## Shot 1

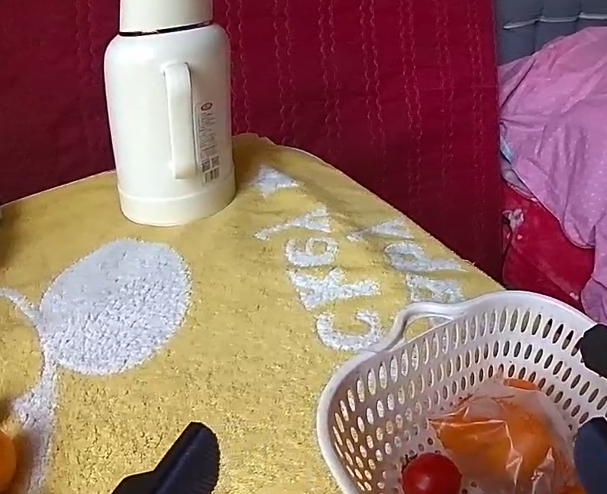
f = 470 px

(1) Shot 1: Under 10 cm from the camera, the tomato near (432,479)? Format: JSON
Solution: {"value": false}
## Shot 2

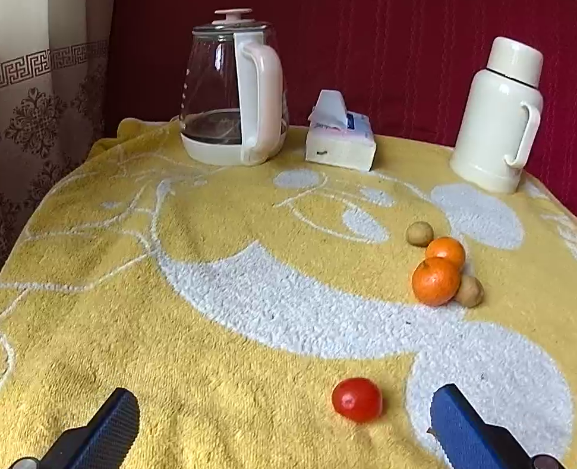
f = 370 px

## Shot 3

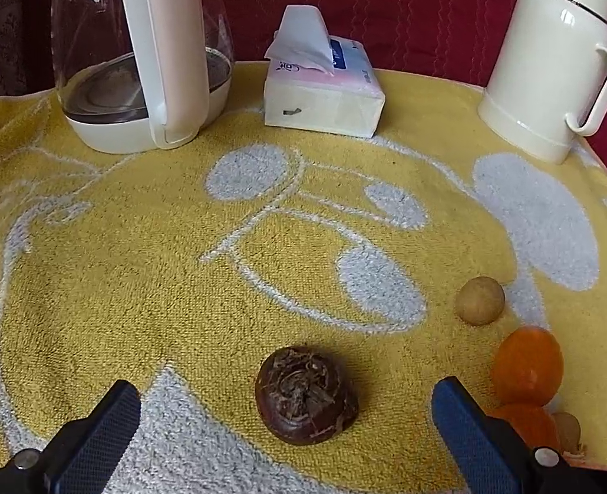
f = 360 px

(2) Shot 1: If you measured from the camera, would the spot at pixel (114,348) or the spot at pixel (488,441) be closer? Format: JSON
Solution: {"value": "spot at pixel (488,441)"}
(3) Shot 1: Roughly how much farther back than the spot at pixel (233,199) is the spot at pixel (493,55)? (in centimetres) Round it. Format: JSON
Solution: {"value_cm": 62}
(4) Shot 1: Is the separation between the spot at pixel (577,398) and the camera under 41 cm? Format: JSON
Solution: {"value": true}
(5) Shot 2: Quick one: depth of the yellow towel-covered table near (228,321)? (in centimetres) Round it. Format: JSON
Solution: {"value_cm": 25}
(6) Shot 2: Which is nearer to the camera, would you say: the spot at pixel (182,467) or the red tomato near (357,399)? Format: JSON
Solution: {"value": "spot at pixel (182,467)"}
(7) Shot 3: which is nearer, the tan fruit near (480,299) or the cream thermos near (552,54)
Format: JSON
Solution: {"value": "tan fruit"}
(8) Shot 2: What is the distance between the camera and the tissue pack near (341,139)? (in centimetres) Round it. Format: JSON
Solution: {"value_cm": 48}
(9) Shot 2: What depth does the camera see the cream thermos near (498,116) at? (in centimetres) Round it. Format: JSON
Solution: {"value_cm": 46}
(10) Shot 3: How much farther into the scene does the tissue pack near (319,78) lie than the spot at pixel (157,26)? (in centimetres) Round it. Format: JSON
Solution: {"value_cm": 11}
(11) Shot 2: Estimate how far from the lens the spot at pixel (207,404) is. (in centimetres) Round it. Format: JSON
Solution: {"value_cm": 19}
